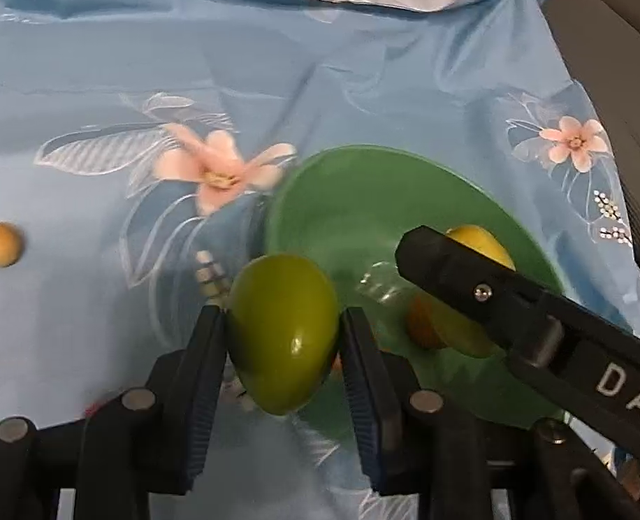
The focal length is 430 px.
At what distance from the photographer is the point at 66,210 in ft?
0.770

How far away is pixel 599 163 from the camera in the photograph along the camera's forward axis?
0.525 m

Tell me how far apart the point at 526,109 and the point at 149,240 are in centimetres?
61.0

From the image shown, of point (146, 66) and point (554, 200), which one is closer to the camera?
point (146, 66)

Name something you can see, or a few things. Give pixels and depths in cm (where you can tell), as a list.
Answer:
- blue floral cloth [8, 105]: 26.3 cm
- green bowl [341, 203]: 29.3 cm
- lemon [478, 245]

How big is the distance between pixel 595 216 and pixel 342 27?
1.457ft

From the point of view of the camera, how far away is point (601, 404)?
6.2cm

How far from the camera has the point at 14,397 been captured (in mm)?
169

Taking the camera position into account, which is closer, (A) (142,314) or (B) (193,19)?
(A) (142,314)

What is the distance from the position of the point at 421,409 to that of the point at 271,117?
1.129 ft

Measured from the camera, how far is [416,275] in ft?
0.436

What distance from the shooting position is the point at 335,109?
0.431 meters

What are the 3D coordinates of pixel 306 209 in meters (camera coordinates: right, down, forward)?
(-0.008, -0.031, 0.266)

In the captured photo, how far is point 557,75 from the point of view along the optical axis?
60.6 cm

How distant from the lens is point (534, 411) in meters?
0.221

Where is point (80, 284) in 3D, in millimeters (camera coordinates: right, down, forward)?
(-139, 17, 222)

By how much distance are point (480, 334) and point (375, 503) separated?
0.470 feet

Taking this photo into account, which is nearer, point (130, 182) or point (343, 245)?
point (130, 182)
